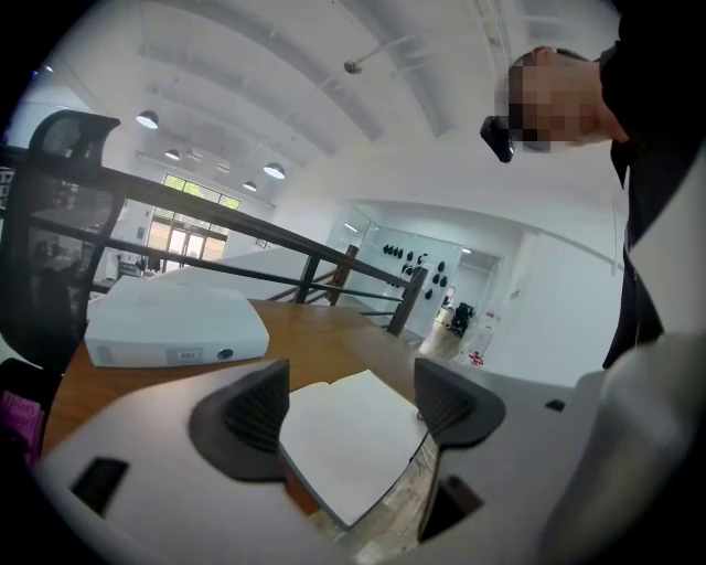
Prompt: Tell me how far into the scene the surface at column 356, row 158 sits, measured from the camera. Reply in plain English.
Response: Roughly 3.19 metres from the viewpoint.

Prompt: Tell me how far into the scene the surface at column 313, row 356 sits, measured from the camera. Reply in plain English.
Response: Roughly 0.40 metres from the viewpoint.

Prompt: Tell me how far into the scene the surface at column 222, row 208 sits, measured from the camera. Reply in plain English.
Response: Roughly 0.48 metres from the viewpoint.

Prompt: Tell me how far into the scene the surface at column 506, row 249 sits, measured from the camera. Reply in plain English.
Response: Roughly 2.62 metres from the viewpoint.

